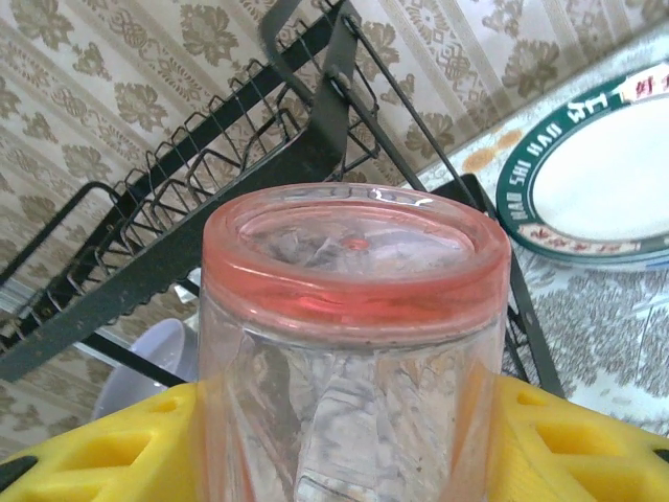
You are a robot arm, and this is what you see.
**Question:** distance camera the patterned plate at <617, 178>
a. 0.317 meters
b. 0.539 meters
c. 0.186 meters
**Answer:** a.

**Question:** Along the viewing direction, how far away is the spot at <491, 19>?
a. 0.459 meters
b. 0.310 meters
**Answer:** a.

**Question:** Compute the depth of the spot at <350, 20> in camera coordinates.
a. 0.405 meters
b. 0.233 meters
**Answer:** b.

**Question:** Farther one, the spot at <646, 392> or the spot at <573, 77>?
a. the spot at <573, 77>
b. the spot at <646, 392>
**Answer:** a.

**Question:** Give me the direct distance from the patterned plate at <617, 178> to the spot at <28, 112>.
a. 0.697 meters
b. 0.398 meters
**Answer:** a.

